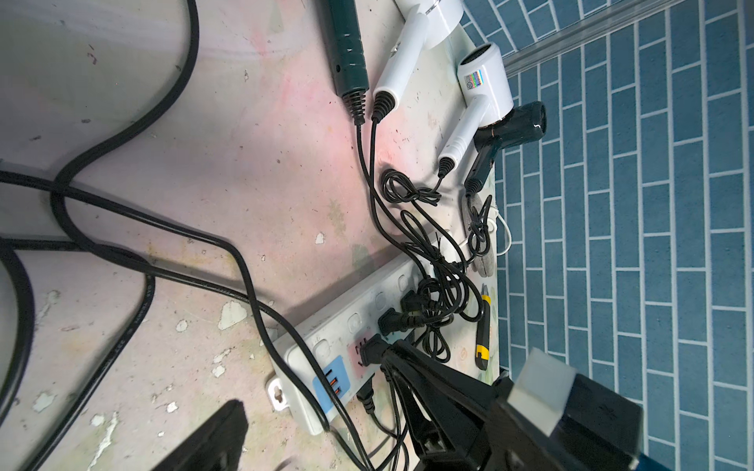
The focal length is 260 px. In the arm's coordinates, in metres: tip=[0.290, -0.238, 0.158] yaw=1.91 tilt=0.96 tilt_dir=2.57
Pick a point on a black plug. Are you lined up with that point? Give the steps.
Black plug: pixel (369, 351)
Going straight down, the gripper lands at: (219, 336)
Gap right in the picture ≈ 0.118 m
Gap up in the picture ≈ -0.029 m
Picture right, in the arm's axes = (cos(yaw), sin(yaw)) = (cos(1.91), sin(1.91)) = (-0.333, 0.943)
Picture up, in the arm's axes = (-sin(yaw), cos(yaw)) = (-0.943, -0.333)
Move = gap right × picture right + gap up × picture up = 0.118 × (-0.333, 0.943) + (-0.029) × (-0.943, -0.333) = (-0.012, 0.121) m
Goal = tip + move = (0.290, -0.238) + (-0.012, 0.121) = (0.278, -0.117) m
Length of the move = √((-0.012)² + 0.121²) = 0.122 m
Lined up (within 0.02 m)? 0.122 ≥ 0.02, so no
